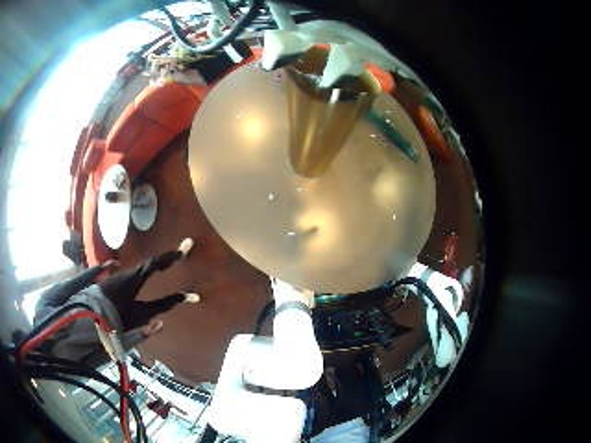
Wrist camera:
camera depth of the table at pixel 314,203: 12.3 inches
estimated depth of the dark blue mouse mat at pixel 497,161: not visible
